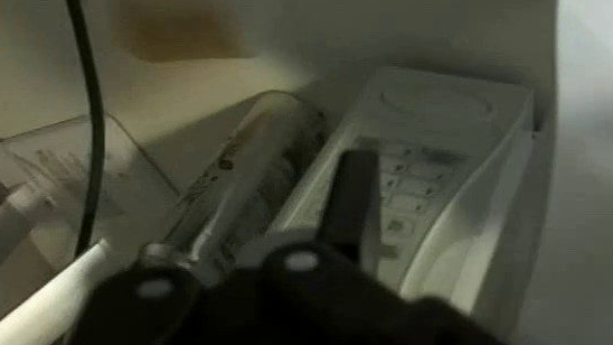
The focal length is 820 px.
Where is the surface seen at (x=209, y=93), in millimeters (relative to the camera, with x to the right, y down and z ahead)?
(-66, -56, 591)

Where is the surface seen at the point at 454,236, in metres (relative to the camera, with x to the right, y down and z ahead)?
(0.068, 0.030, 0.373)

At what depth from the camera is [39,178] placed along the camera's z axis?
0.801 metres

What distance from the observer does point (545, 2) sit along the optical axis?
0.406m

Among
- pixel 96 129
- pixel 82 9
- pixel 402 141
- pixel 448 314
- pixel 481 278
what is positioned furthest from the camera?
pixel 96 129

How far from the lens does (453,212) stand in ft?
1.241

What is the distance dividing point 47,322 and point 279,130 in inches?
7.41

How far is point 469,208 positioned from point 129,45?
310 millimetres

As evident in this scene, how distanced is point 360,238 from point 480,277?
0.242 meters

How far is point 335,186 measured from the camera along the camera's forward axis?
0.466ft

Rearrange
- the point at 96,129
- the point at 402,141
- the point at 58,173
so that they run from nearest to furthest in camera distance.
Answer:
the point at 402,141
the point at 96,129
the point at 58,173

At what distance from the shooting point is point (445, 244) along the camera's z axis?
370 mm

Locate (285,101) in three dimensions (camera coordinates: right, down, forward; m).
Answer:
(-0.013, -0.047, 0.542)

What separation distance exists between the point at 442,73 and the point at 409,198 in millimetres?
111

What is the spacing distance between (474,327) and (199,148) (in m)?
0.557

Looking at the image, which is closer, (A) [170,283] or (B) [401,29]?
(A) [170,283]

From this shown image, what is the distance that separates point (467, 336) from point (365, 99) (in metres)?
0.374

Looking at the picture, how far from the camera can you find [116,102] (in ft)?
2.138

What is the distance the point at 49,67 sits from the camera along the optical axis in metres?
0.666

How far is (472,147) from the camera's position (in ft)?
1.347

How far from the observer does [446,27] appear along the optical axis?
449 mm

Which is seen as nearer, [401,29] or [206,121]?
[401,29]

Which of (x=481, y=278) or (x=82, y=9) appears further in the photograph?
(x=82, y=9)
